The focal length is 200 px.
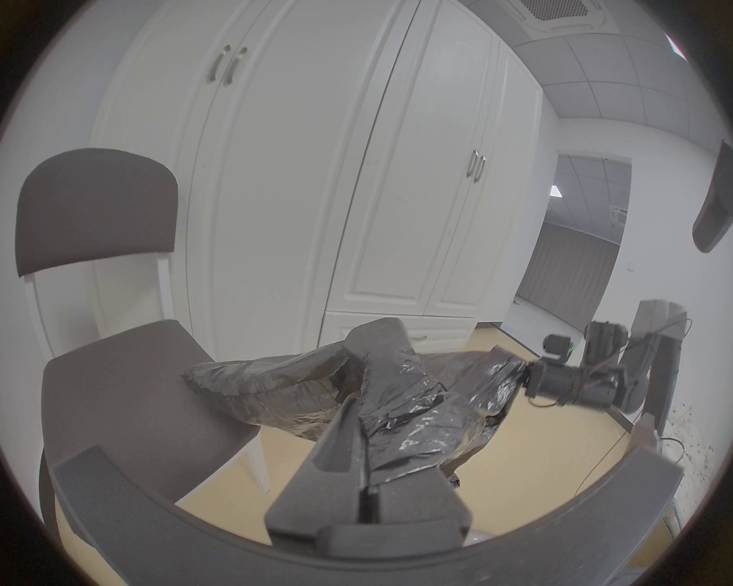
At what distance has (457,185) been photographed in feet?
1.922

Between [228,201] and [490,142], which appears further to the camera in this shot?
[490,142]

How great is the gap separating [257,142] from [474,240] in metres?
0.790

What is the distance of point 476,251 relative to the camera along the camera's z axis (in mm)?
751

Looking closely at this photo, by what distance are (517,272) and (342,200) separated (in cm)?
239.6

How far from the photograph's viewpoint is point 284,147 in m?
0.376

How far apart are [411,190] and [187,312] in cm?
73.8

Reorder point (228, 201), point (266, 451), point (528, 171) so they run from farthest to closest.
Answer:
point (528, 171) > point (266, 451) > point (228, 201)

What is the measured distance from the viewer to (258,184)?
0.391 metres

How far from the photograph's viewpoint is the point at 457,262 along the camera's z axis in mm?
734

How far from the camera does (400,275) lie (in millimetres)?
656

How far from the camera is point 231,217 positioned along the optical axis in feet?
1.305

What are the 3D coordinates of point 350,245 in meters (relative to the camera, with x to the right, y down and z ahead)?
(-0.042, -0.135, 0.545)

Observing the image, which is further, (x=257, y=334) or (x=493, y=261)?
(x=493, y=261)

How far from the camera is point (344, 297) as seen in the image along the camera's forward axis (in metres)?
0.609

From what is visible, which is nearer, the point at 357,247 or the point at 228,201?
the point at 228,201

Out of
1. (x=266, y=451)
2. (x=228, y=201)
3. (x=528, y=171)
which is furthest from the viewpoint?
(x=528, y=171)

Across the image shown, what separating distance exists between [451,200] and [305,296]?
571mm

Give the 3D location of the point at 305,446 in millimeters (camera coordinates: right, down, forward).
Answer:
(-211, 536, 568)

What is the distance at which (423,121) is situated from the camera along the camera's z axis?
45.0 centimetres

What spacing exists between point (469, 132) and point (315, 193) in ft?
1.862

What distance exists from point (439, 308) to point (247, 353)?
29.11 inches

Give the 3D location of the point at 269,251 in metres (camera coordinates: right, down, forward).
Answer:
(-0.244, -0.108, 0.469)
